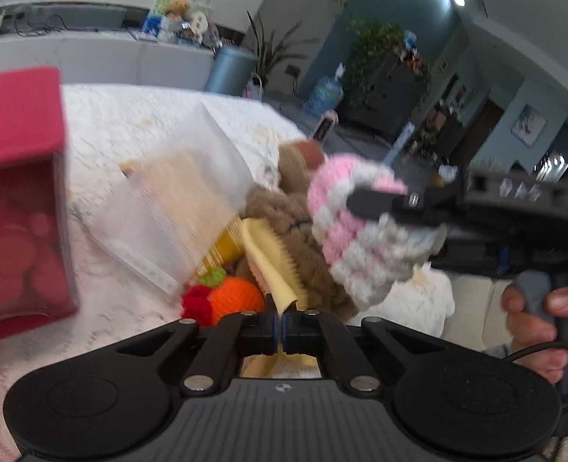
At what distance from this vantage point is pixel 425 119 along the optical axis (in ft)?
13.32

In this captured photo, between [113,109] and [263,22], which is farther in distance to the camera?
[263,22]

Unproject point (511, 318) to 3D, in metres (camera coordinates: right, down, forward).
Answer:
(0.147, 0.056, 0.132)

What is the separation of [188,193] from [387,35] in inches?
110.85

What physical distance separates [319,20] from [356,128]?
130.9cm

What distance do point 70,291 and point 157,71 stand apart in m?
1.64

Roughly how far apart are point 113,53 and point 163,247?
152.2cm

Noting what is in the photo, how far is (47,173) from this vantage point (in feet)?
0.23

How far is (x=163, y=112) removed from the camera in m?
0.37

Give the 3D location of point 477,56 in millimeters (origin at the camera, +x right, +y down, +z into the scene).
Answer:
(3357, -3036, 3331)

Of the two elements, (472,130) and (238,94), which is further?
(472,130)

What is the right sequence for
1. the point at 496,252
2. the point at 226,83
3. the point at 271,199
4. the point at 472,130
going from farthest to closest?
the point at 472,130 → the point at 226,83 → the point at 271,199 → the point at 496,252

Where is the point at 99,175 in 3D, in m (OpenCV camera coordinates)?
(-0.177, -0.053, 0.226)

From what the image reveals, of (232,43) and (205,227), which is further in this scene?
(232,43)

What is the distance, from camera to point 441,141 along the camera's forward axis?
4443mm

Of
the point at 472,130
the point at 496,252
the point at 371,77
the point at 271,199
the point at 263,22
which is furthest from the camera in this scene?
the point at 472,130

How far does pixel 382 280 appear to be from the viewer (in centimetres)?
16.4

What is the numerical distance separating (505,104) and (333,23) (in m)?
3.92

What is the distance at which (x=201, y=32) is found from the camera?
4.560 ft

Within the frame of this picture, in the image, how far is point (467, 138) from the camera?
4.24 metres

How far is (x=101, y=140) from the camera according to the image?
0.861 feet

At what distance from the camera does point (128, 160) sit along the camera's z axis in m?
0.26

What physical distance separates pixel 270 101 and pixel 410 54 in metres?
1.81
